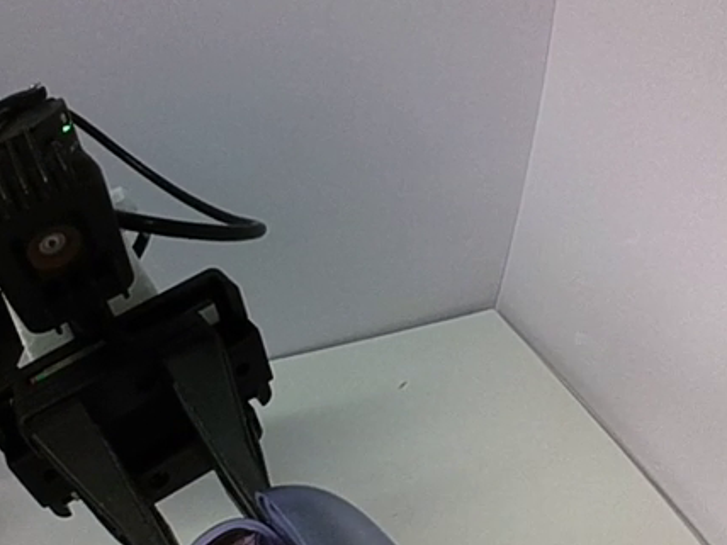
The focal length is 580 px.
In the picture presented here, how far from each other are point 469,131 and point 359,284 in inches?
8.85

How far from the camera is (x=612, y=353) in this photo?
647mm

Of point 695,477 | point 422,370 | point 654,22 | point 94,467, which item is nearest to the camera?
point 94,467

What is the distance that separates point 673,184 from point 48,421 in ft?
1.85

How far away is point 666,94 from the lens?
50.6 centimetres

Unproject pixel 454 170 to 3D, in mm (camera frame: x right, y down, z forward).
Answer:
(108, -120, 678)

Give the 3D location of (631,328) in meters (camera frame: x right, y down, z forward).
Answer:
(0.303, 0.061, 0.613)

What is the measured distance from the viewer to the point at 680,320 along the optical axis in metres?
0.55

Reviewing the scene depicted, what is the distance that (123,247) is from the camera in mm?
146

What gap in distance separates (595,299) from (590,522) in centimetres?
25.7

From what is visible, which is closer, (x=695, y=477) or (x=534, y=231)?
(x=695, y=477)

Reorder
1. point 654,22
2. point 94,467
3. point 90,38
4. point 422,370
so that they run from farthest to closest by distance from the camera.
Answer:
point 422,370
point 654,22
point 90,38
point 94,467

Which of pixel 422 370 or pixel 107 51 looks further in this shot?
pixel 422 370

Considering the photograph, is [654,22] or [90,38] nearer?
[90,38]

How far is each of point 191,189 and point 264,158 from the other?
7.8cm

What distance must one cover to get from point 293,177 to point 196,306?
1.339 feet

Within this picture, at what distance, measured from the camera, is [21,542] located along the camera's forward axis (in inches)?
17.56

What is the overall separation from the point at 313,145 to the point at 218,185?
104 millimetres

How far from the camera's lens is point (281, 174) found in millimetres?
582

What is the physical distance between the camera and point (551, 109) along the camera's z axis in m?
0.67

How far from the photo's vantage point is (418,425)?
638 mm

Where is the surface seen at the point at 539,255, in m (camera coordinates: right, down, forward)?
(0.230, -0.023, 0.742)

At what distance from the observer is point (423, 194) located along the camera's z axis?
2.222 feet
